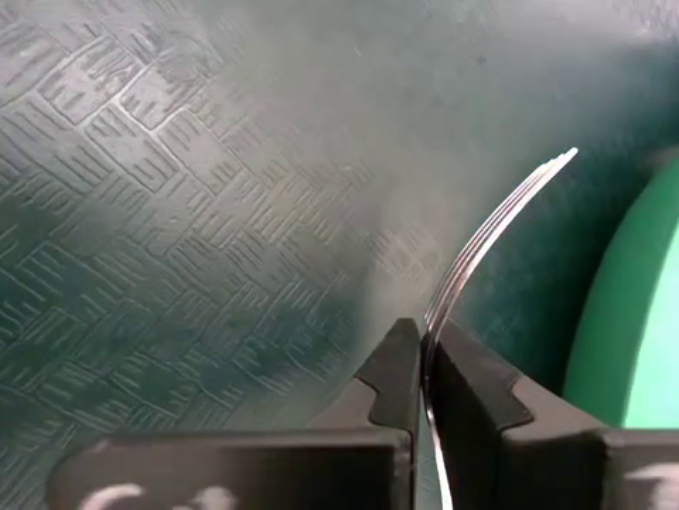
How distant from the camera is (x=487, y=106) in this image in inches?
5.53

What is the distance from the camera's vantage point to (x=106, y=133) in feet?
0.28

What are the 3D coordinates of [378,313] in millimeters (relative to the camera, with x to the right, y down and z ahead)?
(11, 16, 124)

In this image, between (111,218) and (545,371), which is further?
(545,371)

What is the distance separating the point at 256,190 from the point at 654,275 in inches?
4.38

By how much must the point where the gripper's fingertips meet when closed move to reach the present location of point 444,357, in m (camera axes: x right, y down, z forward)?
(0.000, -0.001, -0.024)

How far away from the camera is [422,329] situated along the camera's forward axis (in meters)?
0.12

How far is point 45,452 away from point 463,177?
119 millimetres

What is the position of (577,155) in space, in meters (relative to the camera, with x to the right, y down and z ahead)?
(0.092, -0.039, 0.169)

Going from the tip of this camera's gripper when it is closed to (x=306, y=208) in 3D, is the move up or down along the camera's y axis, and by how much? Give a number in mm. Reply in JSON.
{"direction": "up", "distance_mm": 31}

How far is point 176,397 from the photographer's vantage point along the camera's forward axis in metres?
0.10

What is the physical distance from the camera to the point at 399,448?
0.04 metres

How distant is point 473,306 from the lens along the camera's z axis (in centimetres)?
14.3

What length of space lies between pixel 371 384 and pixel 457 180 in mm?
83

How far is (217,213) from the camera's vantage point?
0.10 m

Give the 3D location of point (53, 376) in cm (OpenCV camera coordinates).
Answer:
(-5.1, 2.2, 8.6)

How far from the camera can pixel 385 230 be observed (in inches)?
4.83

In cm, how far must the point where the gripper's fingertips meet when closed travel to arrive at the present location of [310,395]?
3.2

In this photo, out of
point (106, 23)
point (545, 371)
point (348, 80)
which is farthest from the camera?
point (545, 371)

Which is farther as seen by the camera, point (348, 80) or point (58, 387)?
point (348, 80)

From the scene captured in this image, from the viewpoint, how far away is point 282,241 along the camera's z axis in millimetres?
108

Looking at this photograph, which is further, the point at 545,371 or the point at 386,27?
the point at 545,371

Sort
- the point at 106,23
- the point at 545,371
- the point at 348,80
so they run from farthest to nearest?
1. the point at 545,371
2. the point at 348,80
3. the point at 106,23

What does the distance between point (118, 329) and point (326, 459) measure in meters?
0.07

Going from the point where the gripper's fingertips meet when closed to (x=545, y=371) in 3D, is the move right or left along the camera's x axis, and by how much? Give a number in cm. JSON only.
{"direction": "right", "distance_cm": 5.9}

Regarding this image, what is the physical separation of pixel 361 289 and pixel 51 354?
0.07 metres

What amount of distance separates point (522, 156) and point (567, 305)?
6.4 cm
